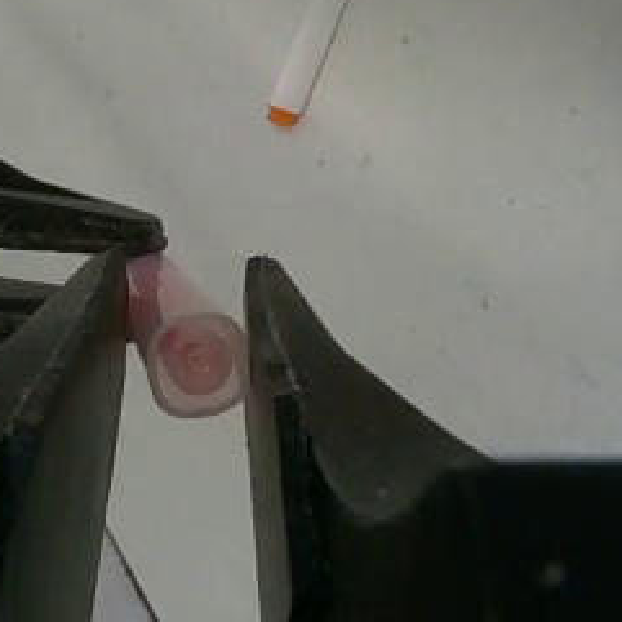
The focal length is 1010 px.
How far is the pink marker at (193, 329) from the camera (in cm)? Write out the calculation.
Real span: about 1.3 cm
Edges: (141, 350), (227, 317)
Apparent span = sqrt((227 - 141)^2 + (350 - 317)^2) = 92 px
Depth = focal length * real span / apparent span = 1010 * 1.3 / 92 = 14.3 cm
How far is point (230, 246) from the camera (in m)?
0.40
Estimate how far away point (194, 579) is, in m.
0.41
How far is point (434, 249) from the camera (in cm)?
34.1
